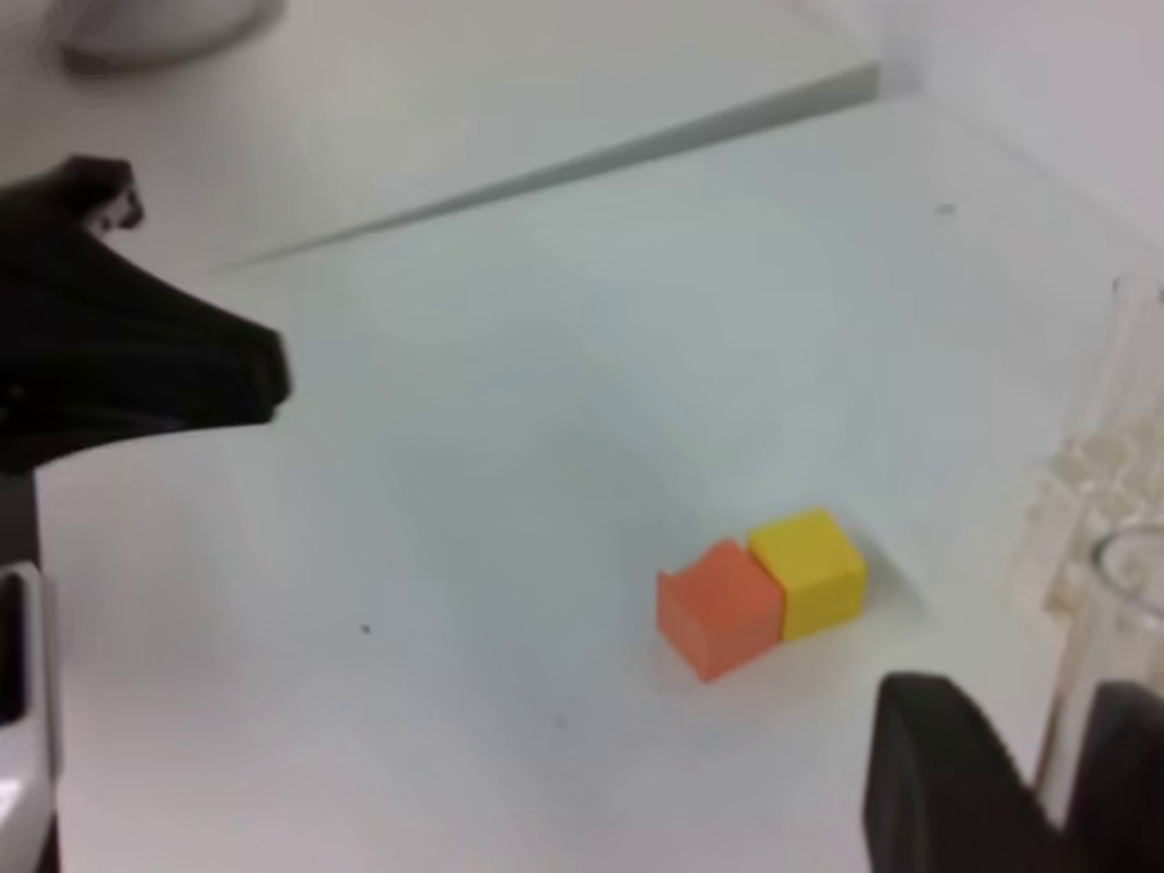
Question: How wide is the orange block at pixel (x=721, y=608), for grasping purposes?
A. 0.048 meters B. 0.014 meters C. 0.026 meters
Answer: A

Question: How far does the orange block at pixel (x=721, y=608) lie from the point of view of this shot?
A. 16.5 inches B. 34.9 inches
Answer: A

